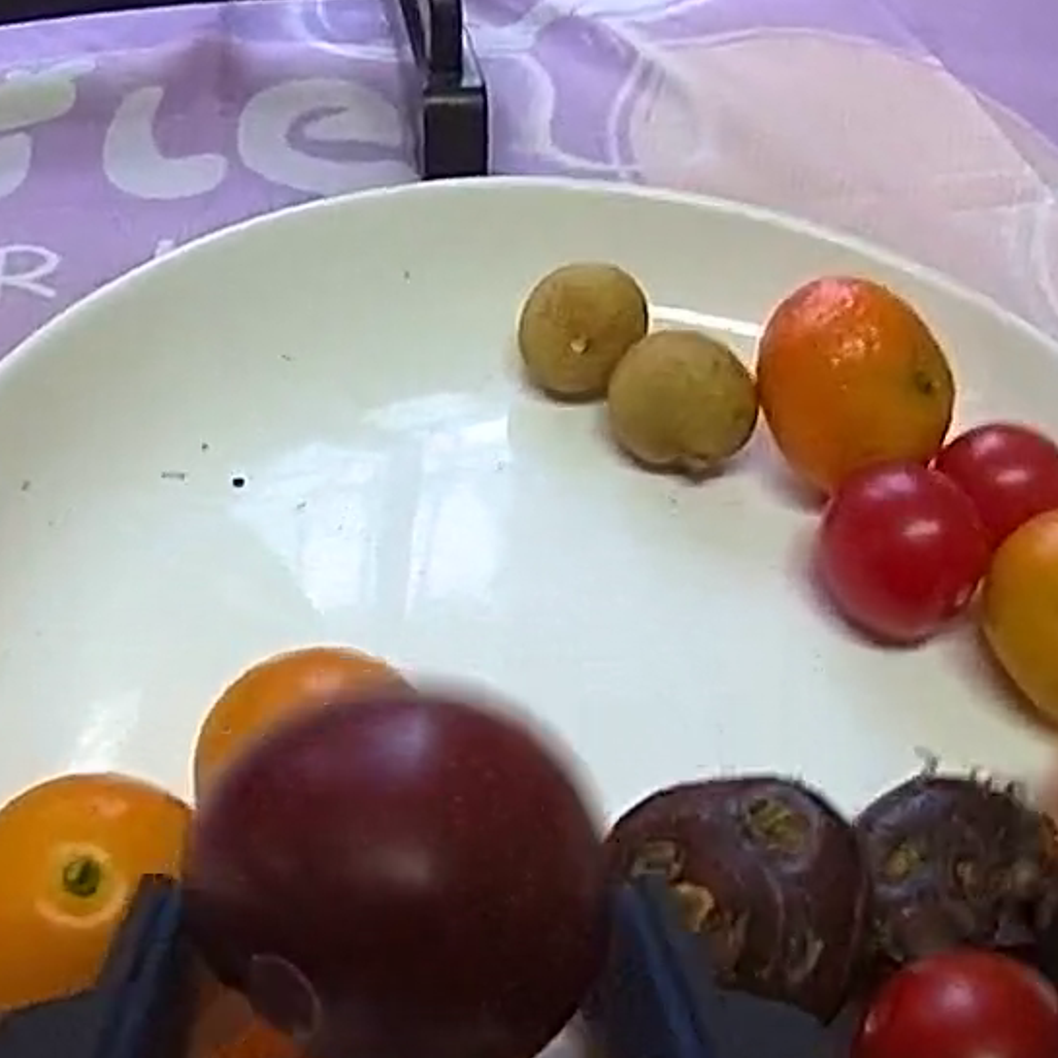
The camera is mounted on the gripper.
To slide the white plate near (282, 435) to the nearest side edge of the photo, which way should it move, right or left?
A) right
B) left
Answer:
B) left
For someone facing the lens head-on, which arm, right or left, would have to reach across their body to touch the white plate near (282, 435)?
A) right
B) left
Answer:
B) left
